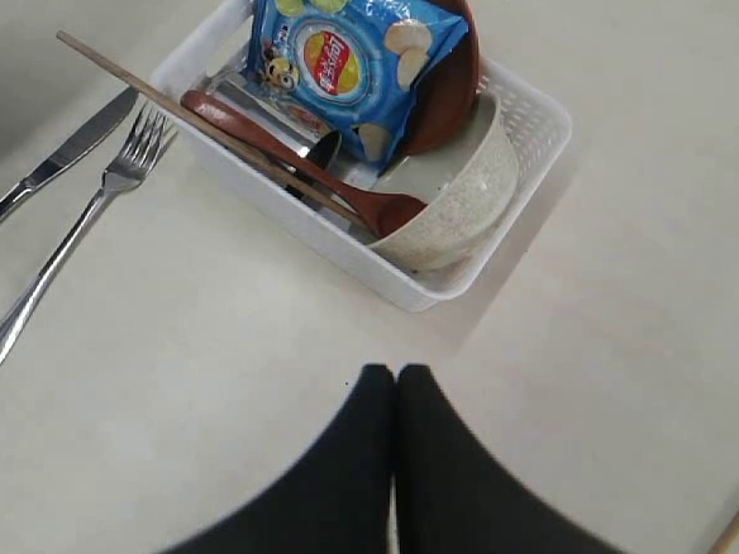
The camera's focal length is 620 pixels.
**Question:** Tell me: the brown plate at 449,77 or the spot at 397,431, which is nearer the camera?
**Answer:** the spot at 397,431

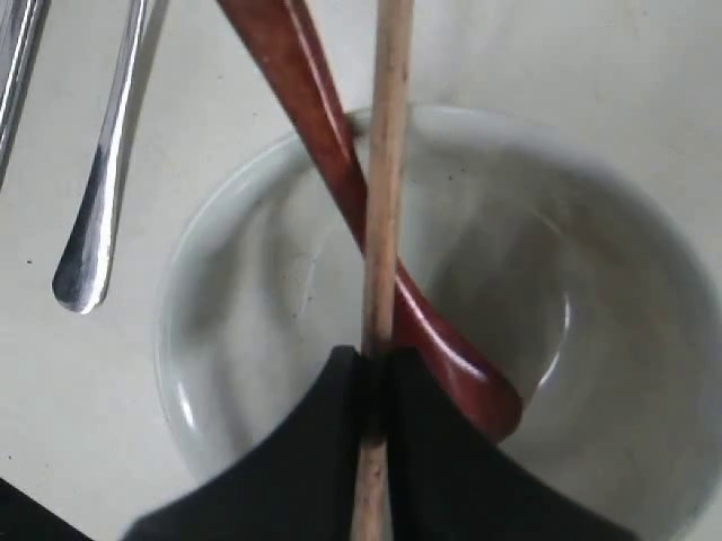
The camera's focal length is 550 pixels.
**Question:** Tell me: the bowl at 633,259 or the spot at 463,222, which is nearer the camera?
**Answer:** the bowl at 633,259

